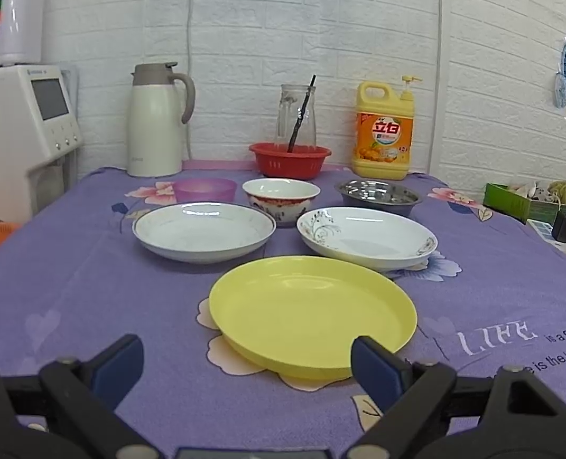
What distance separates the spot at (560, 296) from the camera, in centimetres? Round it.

It's roughly 40 centimetres from the lens.

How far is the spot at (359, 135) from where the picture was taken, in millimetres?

Somewhere near 919 millimetres.

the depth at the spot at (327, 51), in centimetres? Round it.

The spot at (327, 51) sits about 93 centimetres away.

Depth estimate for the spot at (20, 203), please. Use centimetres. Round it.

The depth is 70 centimetres.

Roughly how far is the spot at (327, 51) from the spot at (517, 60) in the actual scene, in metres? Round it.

The distance is about 0.63 metres.

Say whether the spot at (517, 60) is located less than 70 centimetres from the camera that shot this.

No.

